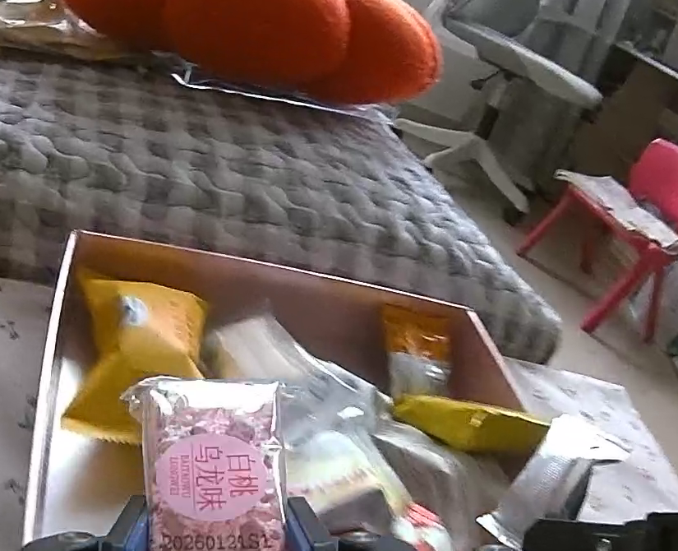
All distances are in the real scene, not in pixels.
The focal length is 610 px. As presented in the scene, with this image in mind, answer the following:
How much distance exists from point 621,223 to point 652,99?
1.003 m

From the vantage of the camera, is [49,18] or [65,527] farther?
[49,18]

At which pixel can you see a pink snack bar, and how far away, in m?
(214,494), 0.131 m

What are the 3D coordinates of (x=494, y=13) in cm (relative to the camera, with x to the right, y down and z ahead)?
(52.5, -84.3, 180.1)

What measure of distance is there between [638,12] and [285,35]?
87.57 inches

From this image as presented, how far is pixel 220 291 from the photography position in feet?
1.099

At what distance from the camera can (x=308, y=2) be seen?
0.423 meters

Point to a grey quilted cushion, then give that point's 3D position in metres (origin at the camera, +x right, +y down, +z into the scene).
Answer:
(99, 157), at (-0.139, -0.074, 0.340)

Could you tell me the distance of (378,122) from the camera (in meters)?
0.628

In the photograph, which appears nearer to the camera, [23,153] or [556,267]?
[23,153]

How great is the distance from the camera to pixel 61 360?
0.894 ft

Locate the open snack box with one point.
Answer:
(58, 338)

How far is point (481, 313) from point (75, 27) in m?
0.398

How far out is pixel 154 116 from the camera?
1.306 ft

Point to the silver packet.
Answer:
[555,478]

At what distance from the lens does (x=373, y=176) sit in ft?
1.471

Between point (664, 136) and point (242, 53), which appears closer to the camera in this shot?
point (242, 53)

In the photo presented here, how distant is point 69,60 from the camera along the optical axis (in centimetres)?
44.6

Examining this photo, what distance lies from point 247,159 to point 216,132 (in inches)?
1.37

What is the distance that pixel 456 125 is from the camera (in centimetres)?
235.5

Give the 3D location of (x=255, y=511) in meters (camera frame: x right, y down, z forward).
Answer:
(-0.018, 0.053, 0.130)
